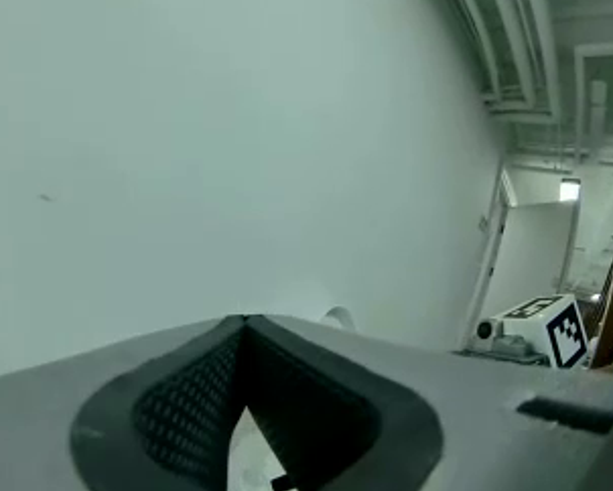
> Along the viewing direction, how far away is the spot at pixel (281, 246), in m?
0.825 metres
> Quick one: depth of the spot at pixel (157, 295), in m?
0.624 metres
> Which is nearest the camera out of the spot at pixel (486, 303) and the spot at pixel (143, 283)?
the spot at pixel (143, 283)
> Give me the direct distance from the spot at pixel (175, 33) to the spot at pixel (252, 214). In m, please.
0.452 metres
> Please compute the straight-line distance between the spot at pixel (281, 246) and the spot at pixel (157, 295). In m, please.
0.341 metres
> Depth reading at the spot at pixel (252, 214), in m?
0.736 metres
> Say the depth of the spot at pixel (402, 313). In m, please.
1.441 metres
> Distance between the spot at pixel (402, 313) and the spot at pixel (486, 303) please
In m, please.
1.618 metres
